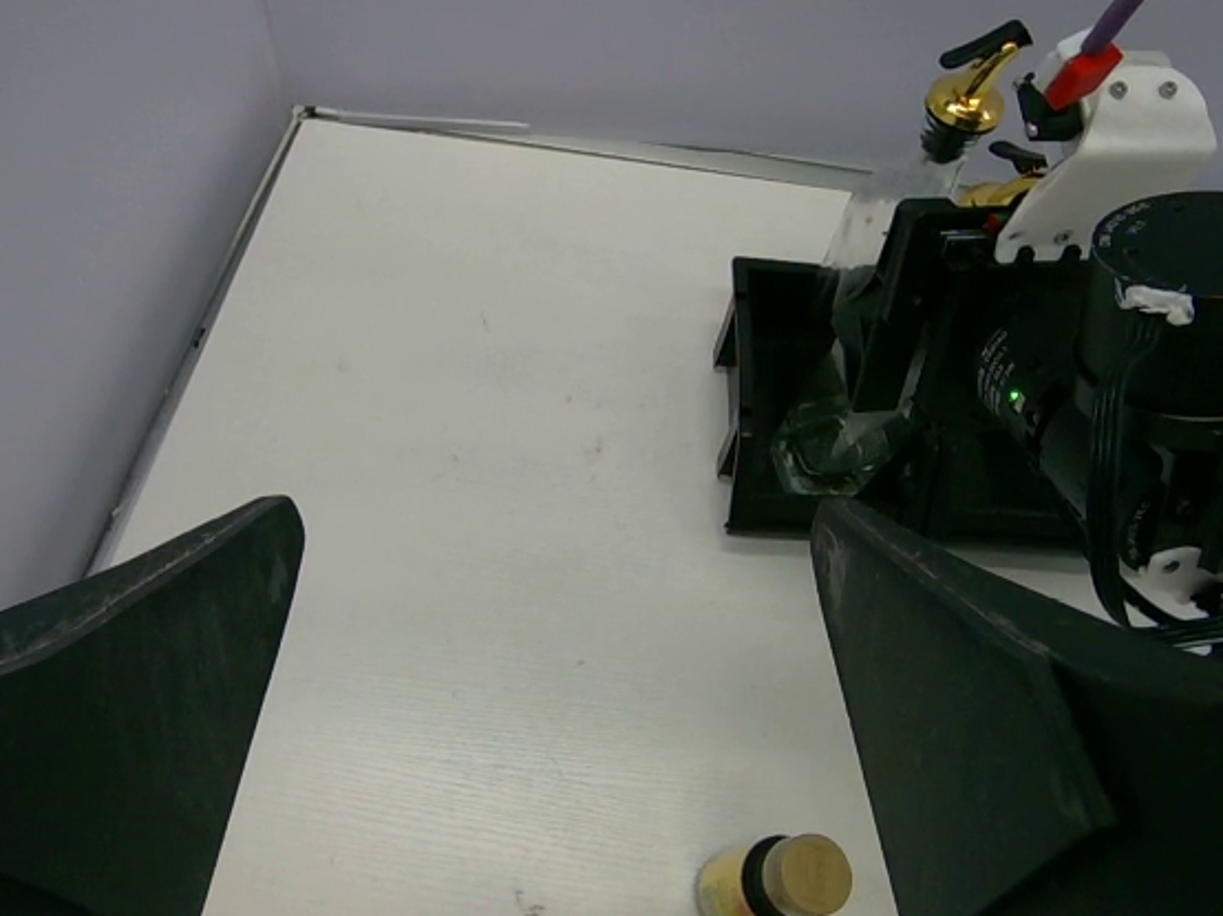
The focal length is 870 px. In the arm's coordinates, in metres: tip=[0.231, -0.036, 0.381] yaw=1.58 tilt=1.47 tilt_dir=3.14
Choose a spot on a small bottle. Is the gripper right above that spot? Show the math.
Small bottle: at (778, 883)
Where the gripper would land: (538, 828)
Error right in the picture ≈ 0.090 m
Error up in the picture ≈ -0.038 m
Picture right, in the arm's axes = (cos(yaw), sin(yaw)) = (cos(1.58), sin(1.58)) = (-0.009, 1.000)
Picture up, in the arm's axes = (-sin(yaw), cos(yaw)) = (-1.000, -0.009)
Move = error right · picture right + error up · picture up = 0.090 · (-0.009, 1.000) + (-0.038) · (-1.000, -0.009) = (0.037, 0.090) m
New position = tip + move = (0.231, -0.036) + (0.037, 0.090) = (0.268, 0.054) m
Length of the move = √(0.037² + 0.090²) = 0.097 m
Lined up (within 0.02 m)? 0.097 ≥ 0.02, so no
